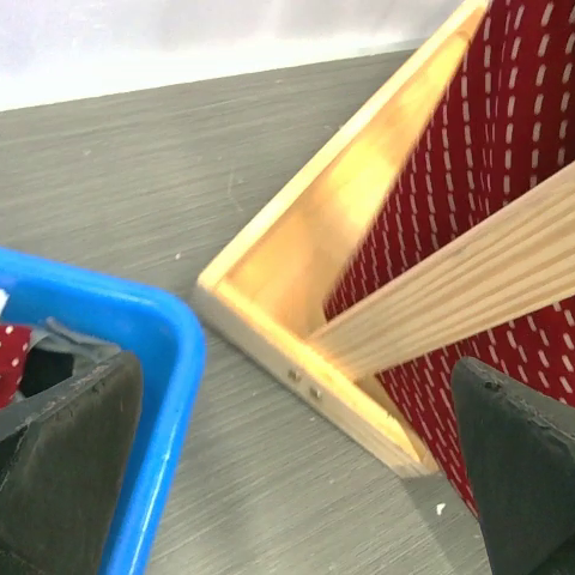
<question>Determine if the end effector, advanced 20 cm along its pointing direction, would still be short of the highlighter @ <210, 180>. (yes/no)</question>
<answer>I don't see any highlighter in this image.</answer>
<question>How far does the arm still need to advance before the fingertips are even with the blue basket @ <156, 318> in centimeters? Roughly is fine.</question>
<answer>11 cm from the fingertips.</answer>
